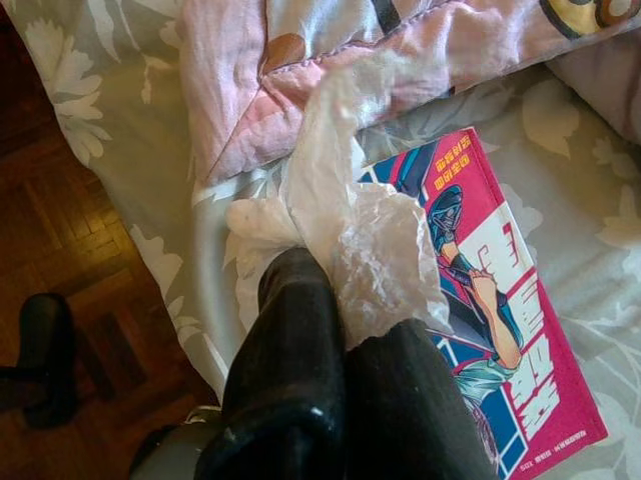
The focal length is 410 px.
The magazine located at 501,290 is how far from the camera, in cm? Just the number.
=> 24.4
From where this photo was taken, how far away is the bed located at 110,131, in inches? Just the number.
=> 10.0
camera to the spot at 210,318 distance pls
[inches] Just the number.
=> 9.4
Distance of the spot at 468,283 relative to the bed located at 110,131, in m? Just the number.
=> 0.241
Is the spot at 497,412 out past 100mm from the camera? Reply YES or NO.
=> YES
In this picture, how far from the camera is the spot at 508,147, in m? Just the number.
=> 0.257
